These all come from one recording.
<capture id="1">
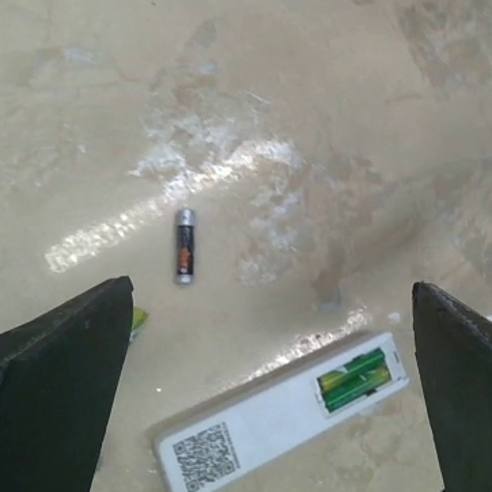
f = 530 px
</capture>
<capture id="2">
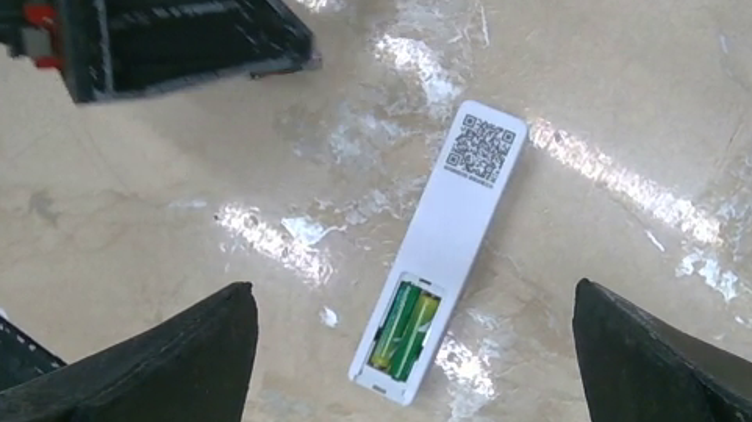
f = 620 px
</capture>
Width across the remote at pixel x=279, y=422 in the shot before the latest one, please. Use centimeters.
I'd put it at 4.3 cm.

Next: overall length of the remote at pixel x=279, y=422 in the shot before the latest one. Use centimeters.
14.8 cm or so.

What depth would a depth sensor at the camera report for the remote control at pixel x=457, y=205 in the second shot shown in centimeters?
About 29.2 cm from the camera.

